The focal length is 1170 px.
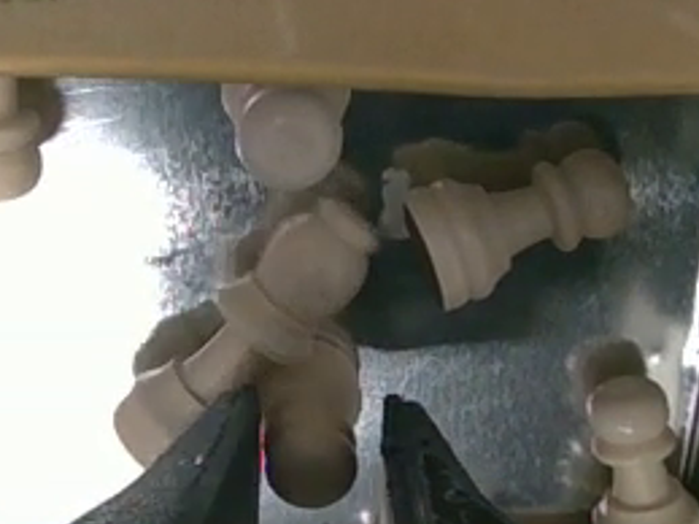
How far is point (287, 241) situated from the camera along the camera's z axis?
13.2 centimetres

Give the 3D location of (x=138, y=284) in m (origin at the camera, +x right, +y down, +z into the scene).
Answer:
(-0.028, 0.003, 0.158)

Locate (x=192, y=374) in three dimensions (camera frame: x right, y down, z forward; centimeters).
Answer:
(-1.9, 1.4, 14.3)

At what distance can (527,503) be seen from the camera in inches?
7.00

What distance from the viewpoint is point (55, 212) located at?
0.502 ft

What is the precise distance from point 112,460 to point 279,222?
5.3 centimetres

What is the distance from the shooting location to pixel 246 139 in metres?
0.122

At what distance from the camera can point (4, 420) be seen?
165mm

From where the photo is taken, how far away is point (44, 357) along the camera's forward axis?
0.161m

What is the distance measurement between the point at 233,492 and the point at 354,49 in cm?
4.4

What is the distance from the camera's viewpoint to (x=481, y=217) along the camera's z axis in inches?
5.67

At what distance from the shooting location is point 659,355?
16.8 cm

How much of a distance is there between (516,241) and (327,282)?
2.8cm

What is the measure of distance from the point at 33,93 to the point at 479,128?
5.6 cm

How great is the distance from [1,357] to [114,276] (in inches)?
0.80

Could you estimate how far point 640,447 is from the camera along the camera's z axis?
0.531ft

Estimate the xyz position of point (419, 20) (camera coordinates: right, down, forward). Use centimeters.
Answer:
(0.7, -2.3, 11.3)

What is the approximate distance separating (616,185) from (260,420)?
0.173ft
